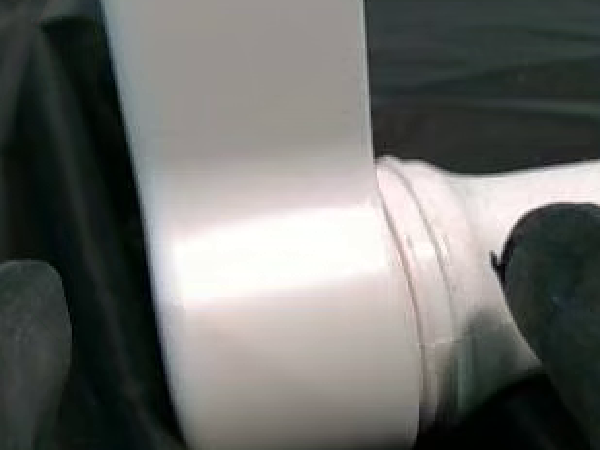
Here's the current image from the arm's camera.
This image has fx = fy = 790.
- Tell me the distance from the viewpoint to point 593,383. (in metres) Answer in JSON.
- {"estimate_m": 0.087}
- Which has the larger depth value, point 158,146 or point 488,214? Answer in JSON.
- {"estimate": "point 488,214"}
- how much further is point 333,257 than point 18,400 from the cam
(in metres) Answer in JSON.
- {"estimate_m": 0.023}
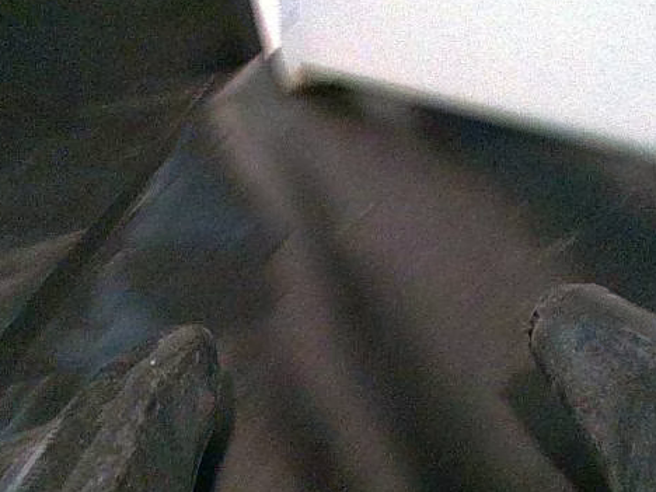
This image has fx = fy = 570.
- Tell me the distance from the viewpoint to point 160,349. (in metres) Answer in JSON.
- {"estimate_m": 0.090}
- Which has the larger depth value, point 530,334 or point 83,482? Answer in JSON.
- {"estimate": "point 530,334"}
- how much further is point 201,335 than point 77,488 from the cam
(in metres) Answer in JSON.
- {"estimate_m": 0.043}
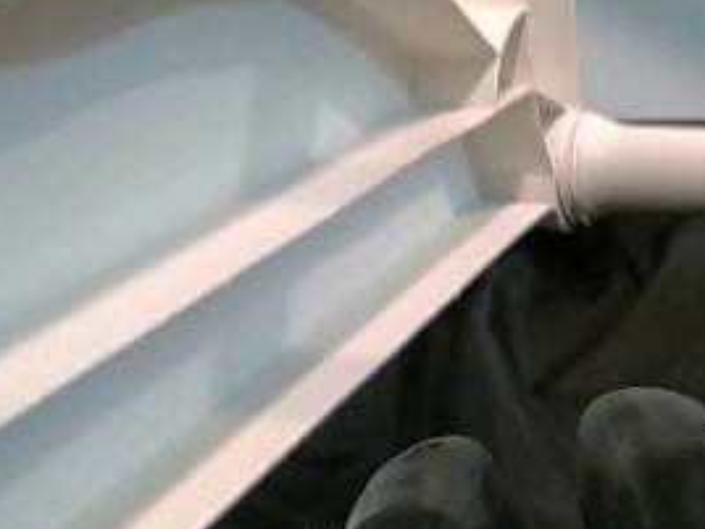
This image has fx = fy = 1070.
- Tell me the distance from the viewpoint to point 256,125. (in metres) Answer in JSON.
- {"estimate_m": 0.215}
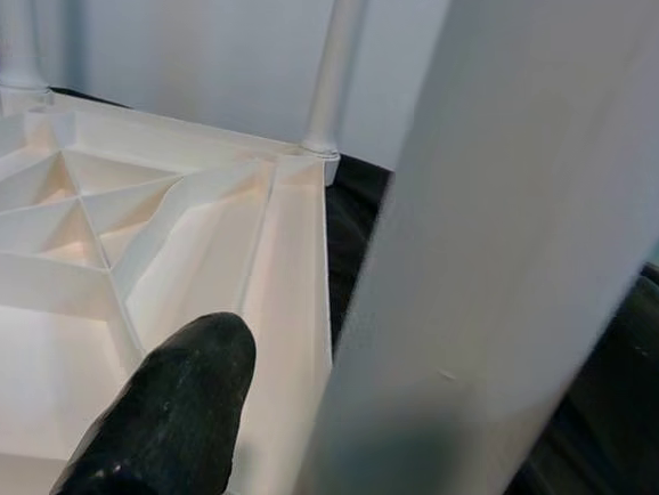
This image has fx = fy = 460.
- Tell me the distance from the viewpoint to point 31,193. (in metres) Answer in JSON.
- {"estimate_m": 0.293}
